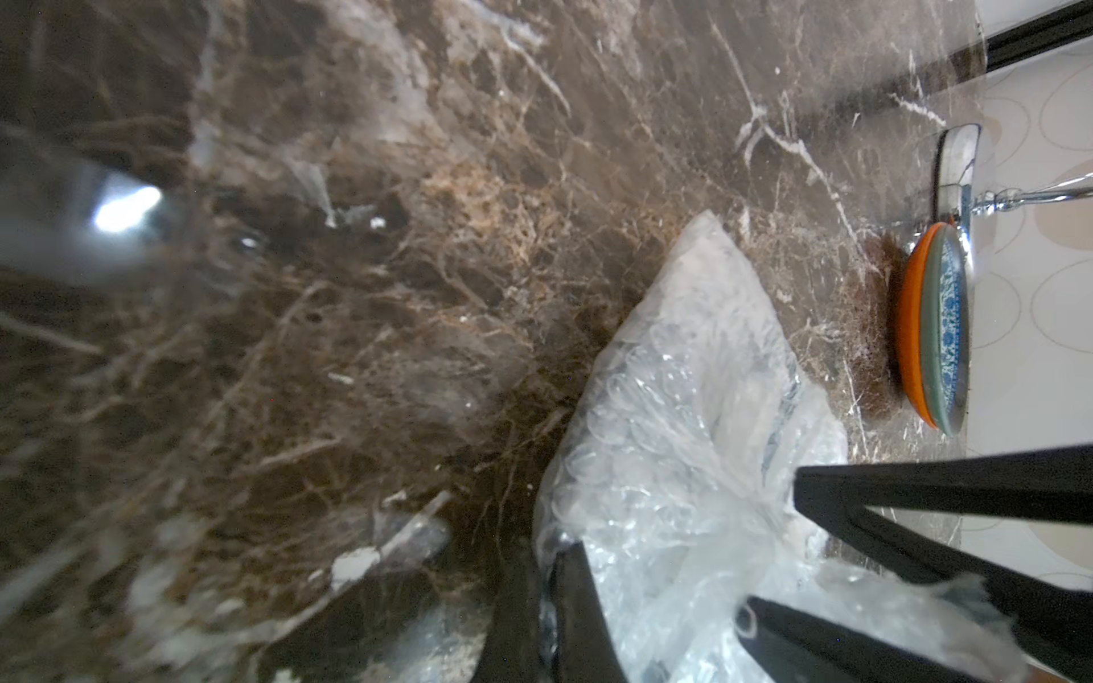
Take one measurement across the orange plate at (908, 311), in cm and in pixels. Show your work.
Real size: about 11.6 cm
Edge pixels: (914, 407), (921, 237)
Apparent size = sqrt((921 - 914)^2 + (407 - 237)^2) = 170 px
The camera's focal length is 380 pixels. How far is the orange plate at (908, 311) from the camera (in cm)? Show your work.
Depth = focal length * real size / apparent size = 380 * 11.6 / 170 = 25.9 cm
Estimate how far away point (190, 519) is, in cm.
6.8
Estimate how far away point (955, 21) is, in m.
0.377
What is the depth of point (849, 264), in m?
0.237
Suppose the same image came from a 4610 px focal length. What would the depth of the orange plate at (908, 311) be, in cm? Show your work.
Depth = focal length * real size / apparent size = 4610 * 11.6 / 170 = 314.6 cm
